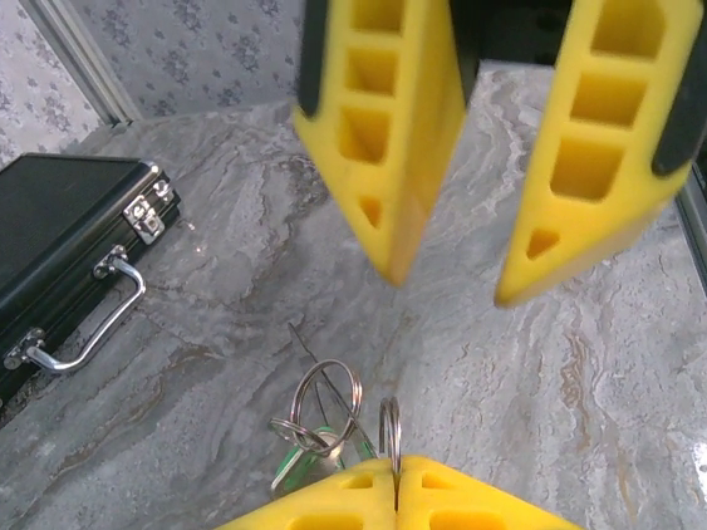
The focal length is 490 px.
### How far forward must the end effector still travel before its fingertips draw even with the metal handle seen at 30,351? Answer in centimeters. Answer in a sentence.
The fingertips would draw even with the metal handle seen at 30,351 after a forward move of 24.2 cm.

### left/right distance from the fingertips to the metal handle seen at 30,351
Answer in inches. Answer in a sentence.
Measured sideways from the fingers, the position of the metal handle seen at 30,351 is 10.7 in to the left.

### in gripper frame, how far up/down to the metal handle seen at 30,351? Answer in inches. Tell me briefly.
Move the gripper 4.7 in down.

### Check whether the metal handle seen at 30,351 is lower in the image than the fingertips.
No.

